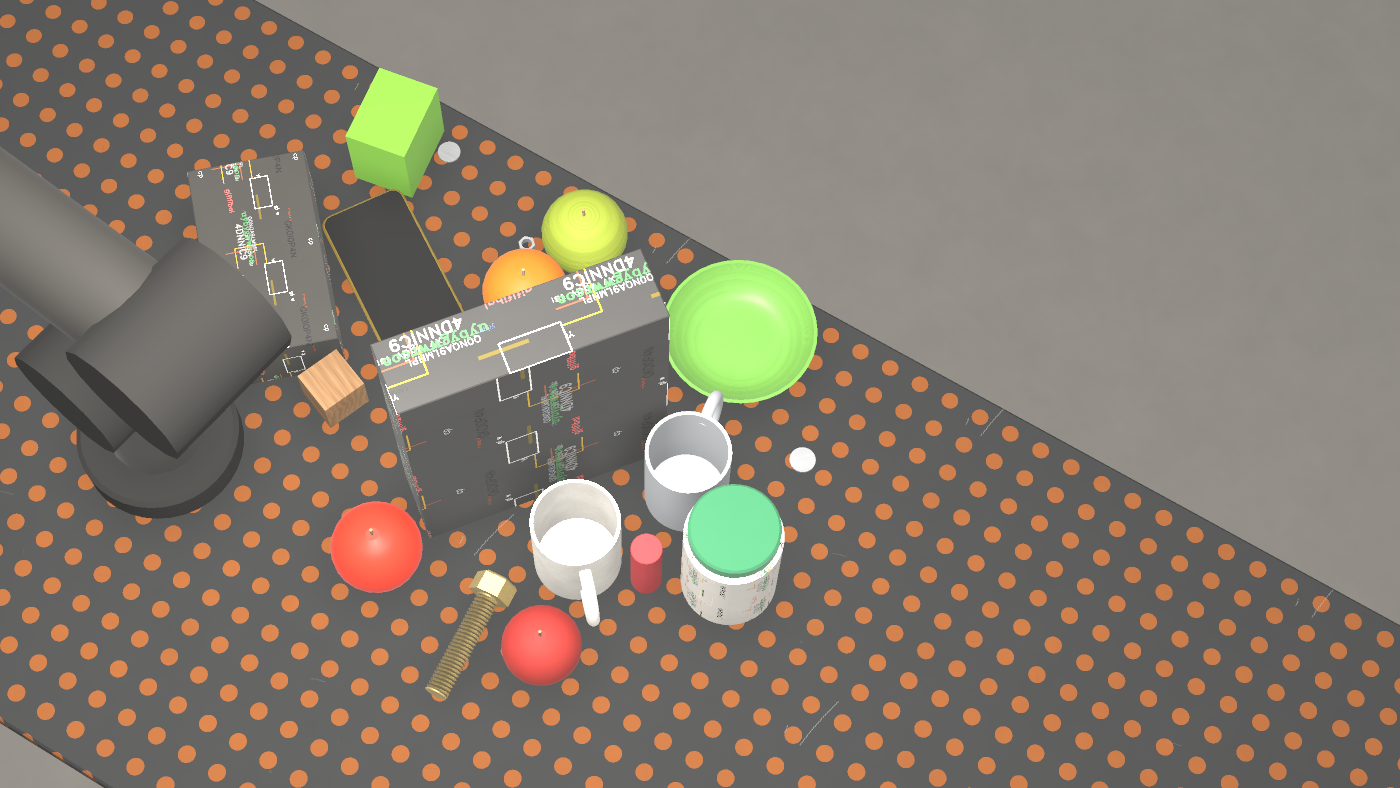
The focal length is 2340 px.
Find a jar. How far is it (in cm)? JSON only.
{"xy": [731, 554], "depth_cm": 178.2}
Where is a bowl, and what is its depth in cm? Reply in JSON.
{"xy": [741, 331], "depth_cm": 199.5}
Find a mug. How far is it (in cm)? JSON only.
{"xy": [577, 536], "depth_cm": 192.4}
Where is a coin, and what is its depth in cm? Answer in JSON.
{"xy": [449, 152], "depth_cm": 205.3}
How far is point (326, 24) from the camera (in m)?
2.958
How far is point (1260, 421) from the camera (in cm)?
279.0
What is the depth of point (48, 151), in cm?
204.6
